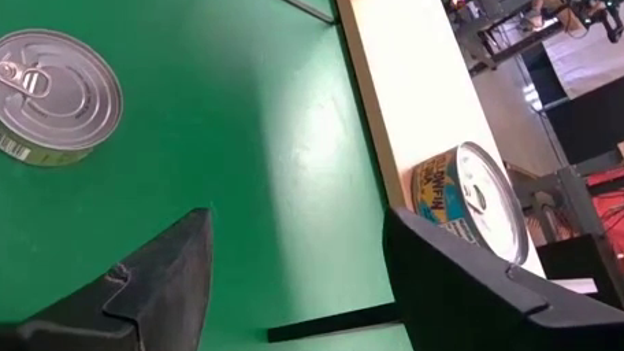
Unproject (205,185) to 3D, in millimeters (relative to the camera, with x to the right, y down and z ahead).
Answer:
(-88, 8, 363)

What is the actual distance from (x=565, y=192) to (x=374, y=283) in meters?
2.689

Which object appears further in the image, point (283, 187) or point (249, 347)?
point (283, 187)

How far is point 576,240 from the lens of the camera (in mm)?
2355

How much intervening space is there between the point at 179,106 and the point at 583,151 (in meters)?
4.788

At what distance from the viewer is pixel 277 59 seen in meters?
0.502

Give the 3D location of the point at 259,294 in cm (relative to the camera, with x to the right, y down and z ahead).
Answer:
(-4.3, 9.6, 36.2)

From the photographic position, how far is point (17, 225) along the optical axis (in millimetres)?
248

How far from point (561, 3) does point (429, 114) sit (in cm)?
353.5

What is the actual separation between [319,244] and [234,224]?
0.332 feet

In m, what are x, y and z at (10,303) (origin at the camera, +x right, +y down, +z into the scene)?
(-0.167, 0.071, 0.232)

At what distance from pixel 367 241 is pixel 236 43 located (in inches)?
10.04

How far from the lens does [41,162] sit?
0.264 meters

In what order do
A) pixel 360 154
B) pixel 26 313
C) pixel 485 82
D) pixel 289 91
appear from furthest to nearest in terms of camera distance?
1. pixel 485 82
2. pixel 360 154
3. pixel 289 91
4. pixel 26 313

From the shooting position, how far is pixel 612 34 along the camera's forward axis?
12.762ft

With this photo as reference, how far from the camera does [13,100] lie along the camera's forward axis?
0.242m

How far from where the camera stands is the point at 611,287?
2.280 m

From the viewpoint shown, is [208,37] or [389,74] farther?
[208,37]

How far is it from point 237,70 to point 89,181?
205 mm

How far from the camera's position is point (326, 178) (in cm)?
48.4

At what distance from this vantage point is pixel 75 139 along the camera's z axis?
0.858ft

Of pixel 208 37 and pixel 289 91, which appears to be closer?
pixel 208 37

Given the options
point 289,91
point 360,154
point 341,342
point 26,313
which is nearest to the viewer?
point 26,313
